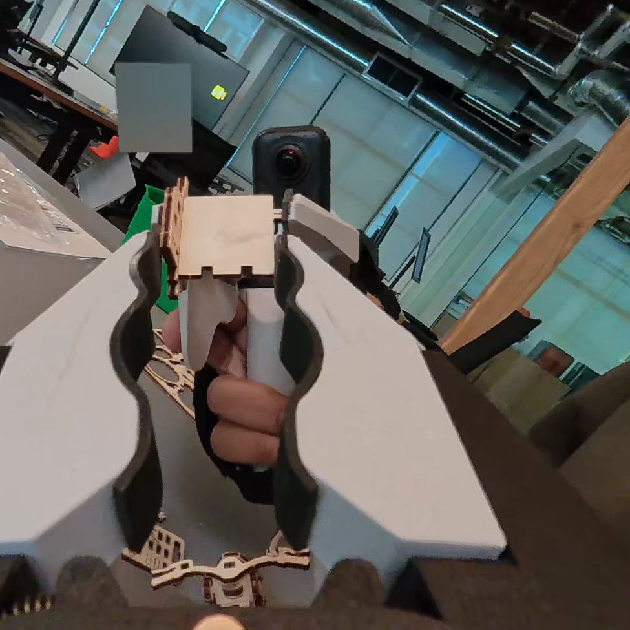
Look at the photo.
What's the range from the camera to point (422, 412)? 86 mm
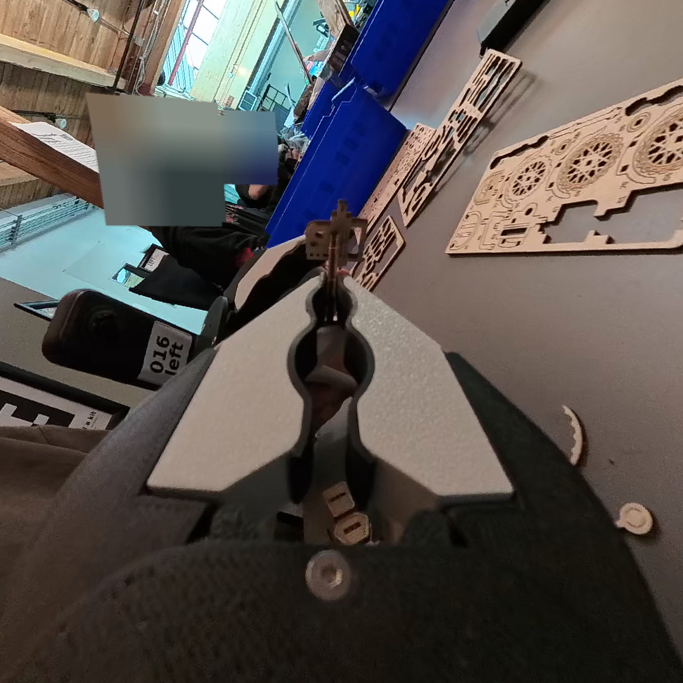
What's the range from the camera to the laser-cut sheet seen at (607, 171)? 193 mm
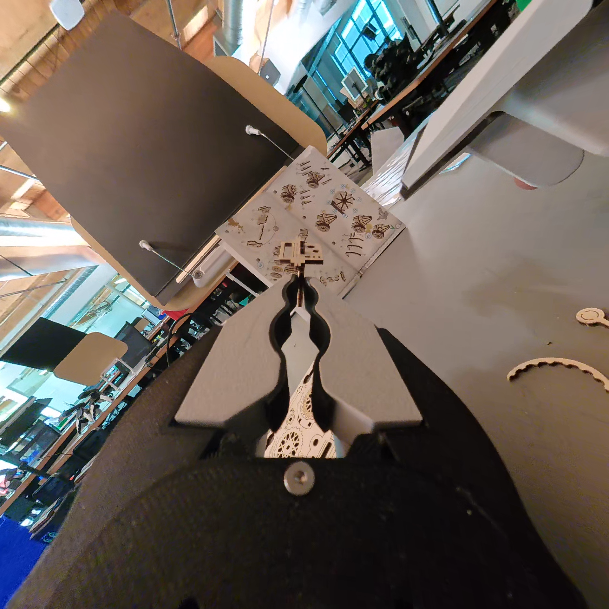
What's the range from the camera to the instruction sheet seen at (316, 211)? 329 mm
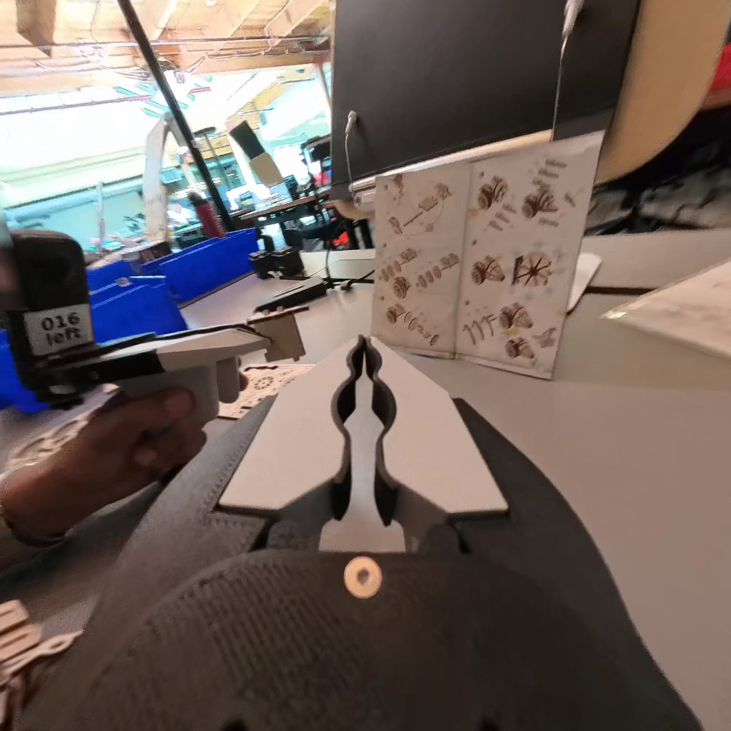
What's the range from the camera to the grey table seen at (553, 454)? 189 mm
